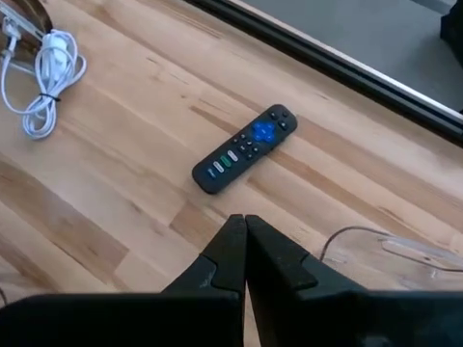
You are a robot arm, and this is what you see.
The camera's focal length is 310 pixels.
(1) Planning a pinch grasp on the black remote: how wide is it?
Solution: 0.039 m.
(2) Measure the black remote for me, longest side.
Solution: 0.138 m.
(3) In this picture, how far from the camera is the black remote?
Solution: 0.363 m.
